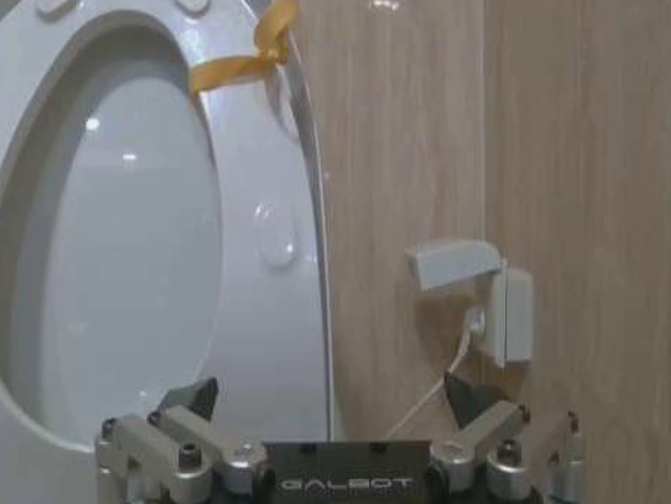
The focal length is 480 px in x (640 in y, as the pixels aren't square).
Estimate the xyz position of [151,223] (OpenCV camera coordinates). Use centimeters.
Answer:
(-17.9, -2.2, 45.3)

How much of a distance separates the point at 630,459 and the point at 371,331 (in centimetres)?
34.9

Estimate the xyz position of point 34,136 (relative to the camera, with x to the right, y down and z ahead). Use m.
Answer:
(-0.282, -0.081, 0.429)

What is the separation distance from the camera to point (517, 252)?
65.0 centimetres

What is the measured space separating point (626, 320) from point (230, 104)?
1.278ft

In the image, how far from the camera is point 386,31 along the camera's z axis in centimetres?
72.8

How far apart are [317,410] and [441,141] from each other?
442 mm

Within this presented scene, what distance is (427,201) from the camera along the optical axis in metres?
0.71

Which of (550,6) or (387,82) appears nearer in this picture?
(550,6)

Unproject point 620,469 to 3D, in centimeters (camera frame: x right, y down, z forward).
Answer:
(25.9, 14.8, 44.0)

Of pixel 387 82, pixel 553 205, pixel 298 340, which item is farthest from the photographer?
pixel 387 82

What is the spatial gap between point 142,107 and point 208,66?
94 millimetres

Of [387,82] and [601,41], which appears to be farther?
[387,82]

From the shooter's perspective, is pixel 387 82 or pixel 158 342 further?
pixel 387 82

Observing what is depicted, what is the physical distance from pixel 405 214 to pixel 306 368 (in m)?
0.37

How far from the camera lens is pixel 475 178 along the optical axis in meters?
0.72

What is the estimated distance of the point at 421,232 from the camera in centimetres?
71.3

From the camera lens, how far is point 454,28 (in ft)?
2.41

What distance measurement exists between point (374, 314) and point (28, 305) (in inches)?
17.43

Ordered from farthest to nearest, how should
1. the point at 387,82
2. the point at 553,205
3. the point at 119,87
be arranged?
the point at 387,82, the point at 553,205, the point at 119,87

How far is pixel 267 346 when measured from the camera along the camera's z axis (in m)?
0.38

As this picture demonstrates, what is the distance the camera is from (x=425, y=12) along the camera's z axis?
734 mm

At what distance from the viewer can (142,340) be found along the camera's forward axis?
44.0 centimetres
